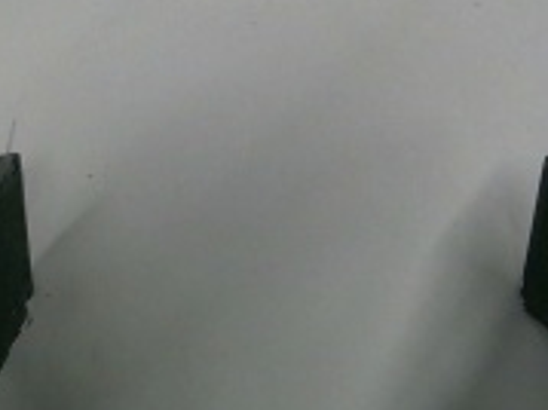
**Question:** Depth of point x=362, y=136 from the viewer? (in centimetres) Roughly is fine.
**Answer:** The depth is 12 cm.

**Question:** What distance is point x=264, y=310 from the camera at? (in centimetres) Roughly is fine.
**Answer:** That's 11 cm.

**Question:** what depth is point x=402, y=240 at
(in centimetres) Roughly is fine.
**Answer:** 12 cm or so.

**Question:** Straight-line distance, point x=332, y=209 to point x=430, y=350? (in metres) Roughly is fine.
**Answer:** Somewhere around 0.03 m.

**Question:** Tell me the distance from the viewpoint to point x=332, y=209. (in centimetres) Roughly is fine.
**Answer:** Approximately 12 cm.

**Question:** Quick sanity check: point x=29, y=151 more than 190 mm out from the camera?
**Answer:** No

